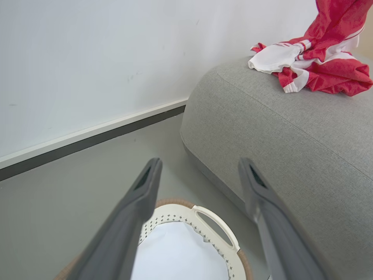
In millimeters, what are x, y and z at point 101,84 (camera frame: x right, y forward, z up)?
(-228, 527, 150)

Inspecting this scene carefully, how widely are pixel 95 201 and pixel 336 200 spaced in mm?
535

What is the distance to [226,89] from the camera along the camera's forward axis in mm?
418

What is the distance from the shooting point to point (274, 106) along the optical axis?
368 mm

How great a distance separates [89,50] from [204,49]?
404 mm

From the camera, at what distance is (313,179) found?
32.0 centimetres

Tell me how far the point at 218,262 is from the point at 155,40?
0.586 m

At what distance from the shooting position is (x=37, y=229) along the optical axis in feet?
1.386

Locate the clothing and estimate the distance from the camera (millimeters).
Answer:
[320, 66], 360 millimeters

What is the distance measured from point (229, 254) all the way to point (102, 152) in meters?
0.474

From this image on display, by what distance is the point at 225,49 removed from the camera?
78.8 centimetres

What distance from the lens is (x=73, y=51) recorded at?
0.432 meters

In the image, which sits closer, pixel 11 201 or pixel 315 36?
pixel 315 36

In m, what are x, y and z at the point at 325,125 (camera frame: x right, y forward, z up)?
(0.254, 0.332, 0.027)

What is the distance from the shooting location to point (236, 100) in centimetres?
40.1

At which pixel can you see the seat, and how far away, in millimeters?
(315, 163), 317 millimeters

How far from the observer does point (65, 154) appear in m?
0.577

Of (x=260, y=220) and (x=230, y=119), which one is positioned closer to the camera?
(x=260, y=220)
